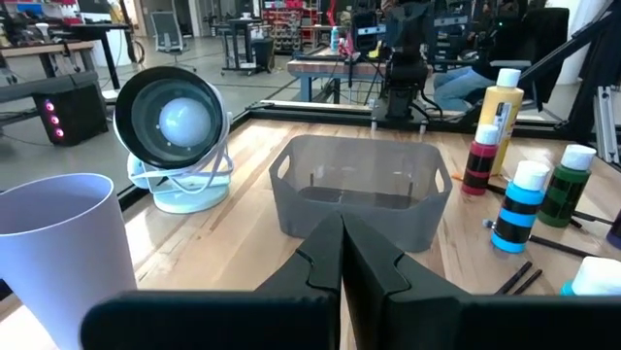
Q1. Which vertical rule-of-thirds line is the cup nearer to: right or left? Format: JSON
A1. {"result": "left"}

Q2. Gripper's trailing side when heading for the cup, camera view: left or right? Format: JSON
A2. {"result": "right"}

